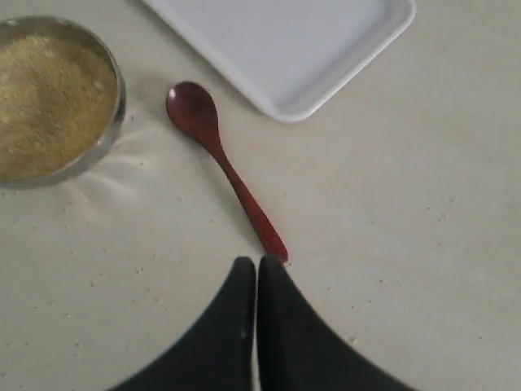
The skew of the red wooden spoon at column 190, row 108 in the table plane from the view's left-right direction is 63°.
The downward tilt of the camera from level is 76°.
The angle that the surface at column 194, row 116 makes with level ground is 11°.
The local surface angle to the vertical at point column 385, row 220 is 90°.
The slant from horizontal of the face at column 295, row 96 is 4°.
